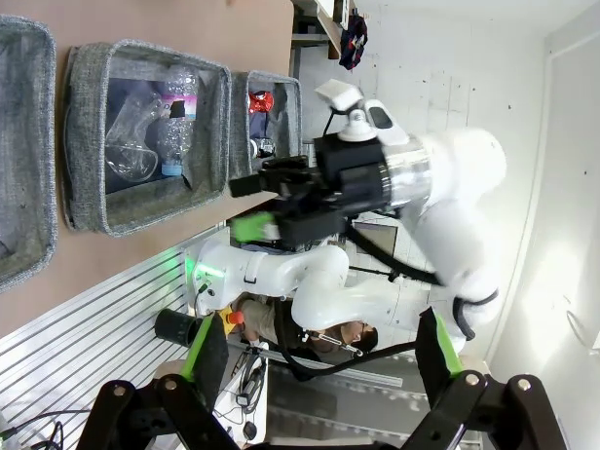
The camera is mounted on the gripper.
Report the depth value at the baskets seen at (148,200). -> 20 inches
Would you say pixel (500,354) lies more than 260 inches from where the camera is? True or false? -> false
If you measured straight from the baskets seen at (148,200) to pixel (16,317) with a ruler, what would you get? -> 11 inches
